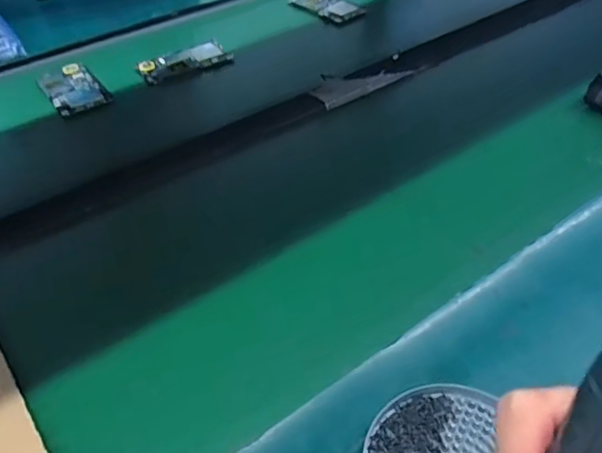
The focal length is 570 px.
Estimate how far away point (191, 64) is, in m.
0.782
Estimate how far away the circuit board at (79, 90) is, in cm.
74.1
